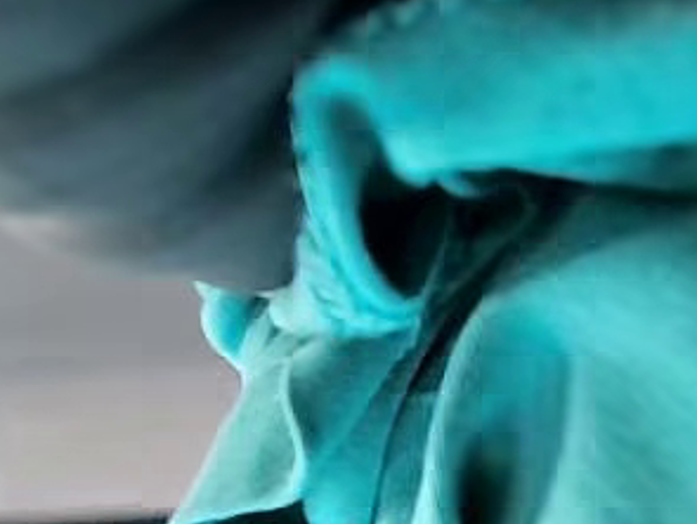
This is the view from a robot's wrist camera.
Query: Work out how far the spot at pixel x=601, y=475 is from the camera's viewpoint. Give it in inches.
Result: Roughly 2.8 in from the viewpoint.
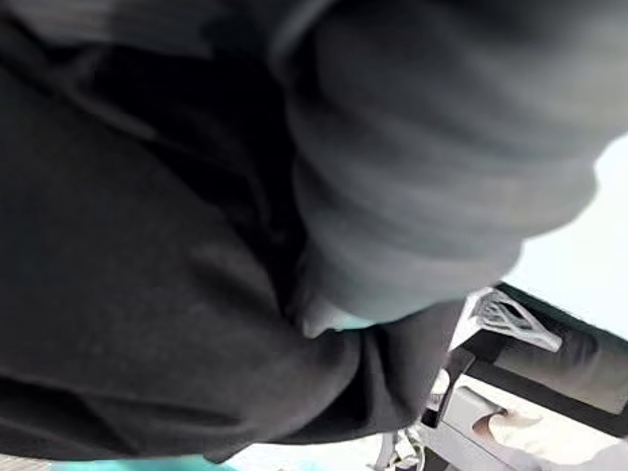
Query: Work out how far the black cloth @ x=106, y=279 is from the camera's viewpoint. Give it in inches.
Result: Roughly 2.8 in from the viewpoint.
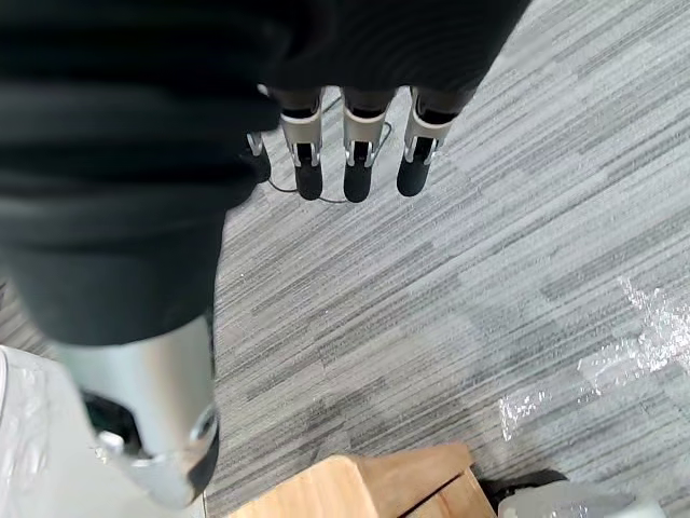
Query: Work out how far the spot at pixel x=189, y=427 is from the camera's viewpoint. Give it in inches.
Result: Roughly 2.6 in from the viewpoint.
